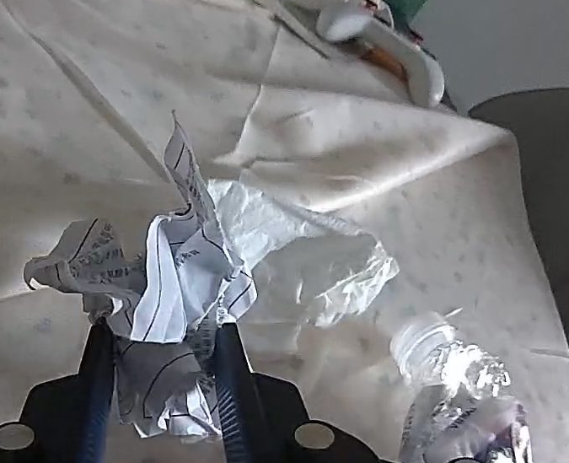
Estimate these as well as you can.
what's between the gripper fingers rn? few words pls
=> crumpled printed paper
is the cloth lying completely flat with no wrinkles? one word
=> no
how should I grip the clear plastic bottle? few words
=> gently, so it doesn't crush
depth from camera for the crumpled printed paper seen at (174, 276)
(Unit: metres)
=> 0.124
